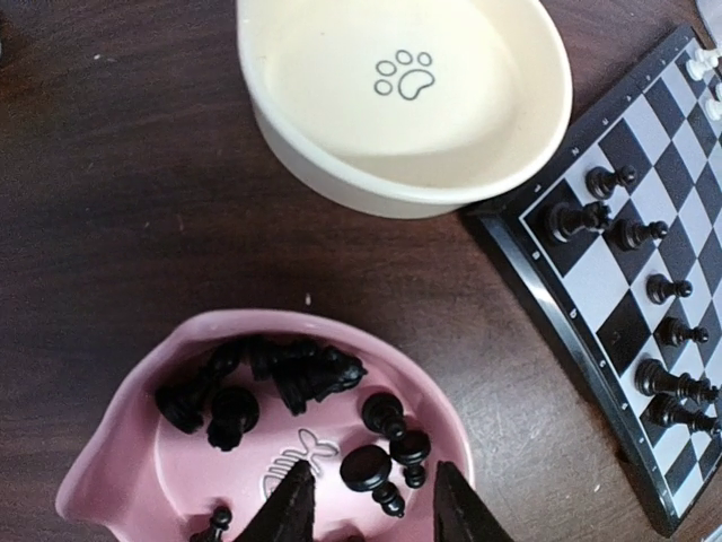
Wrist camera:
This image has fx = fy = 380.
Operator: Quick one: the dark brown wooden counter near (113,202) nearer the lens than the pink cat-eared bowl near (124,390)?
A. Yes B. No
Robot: B
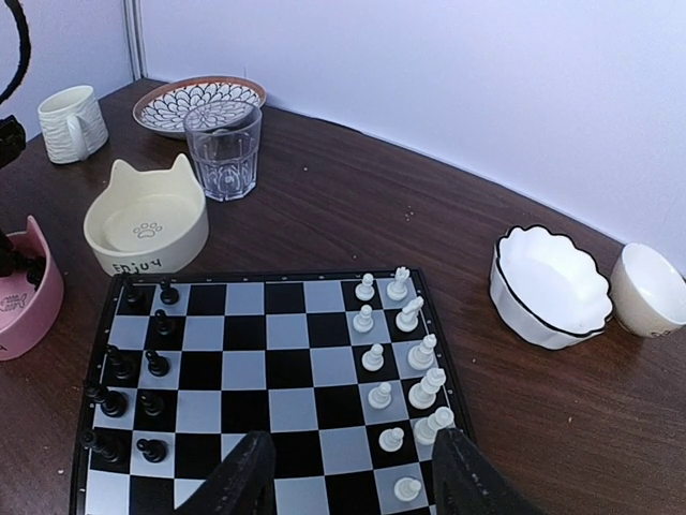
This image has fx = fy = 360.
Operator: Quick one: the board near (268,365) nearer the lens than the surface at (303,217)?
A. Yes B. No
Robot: A
